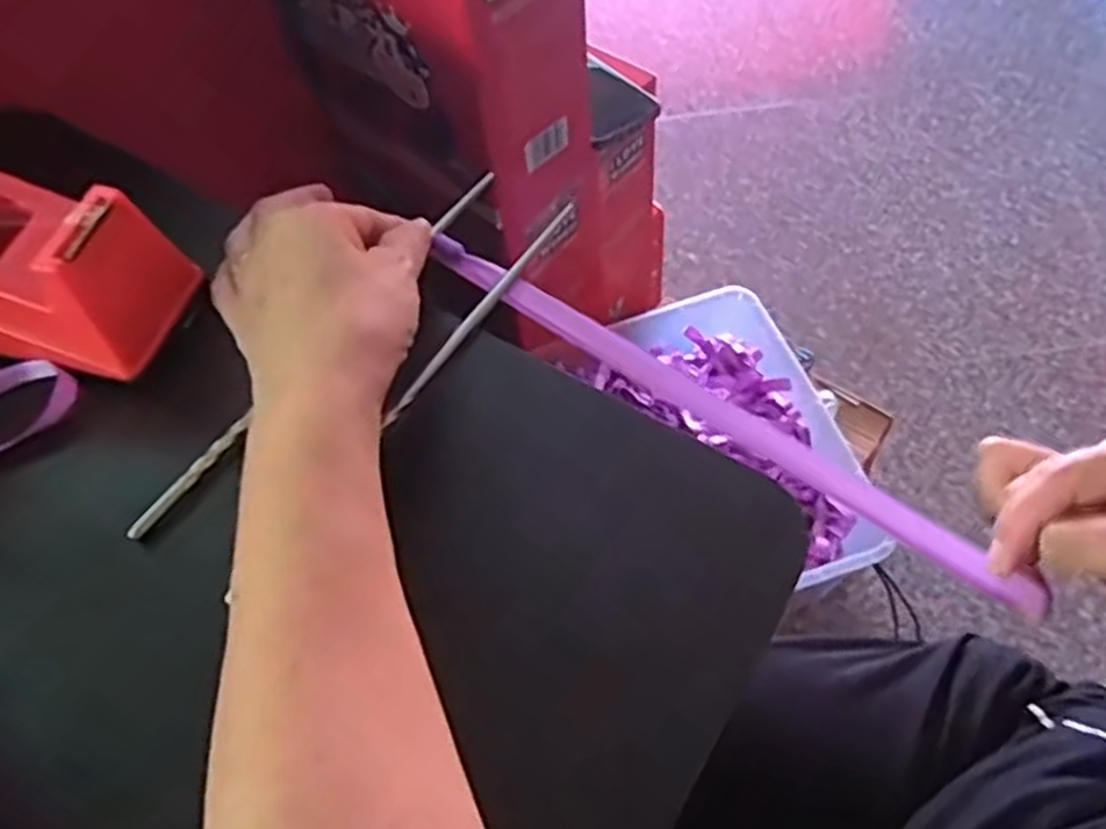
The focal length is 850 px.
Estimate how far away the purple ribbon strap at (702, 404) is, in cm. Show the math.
Opposite edges: (435, 247), (1048, 608)
Physical span ≈ 29.4 cm
Span in the image = √((1048 - 435)² + (608 - 247)²) = 711 px
Distance from the camera = focal length × physical span / span in the image = 850 × 29.4 / 711 = 35.1 cm
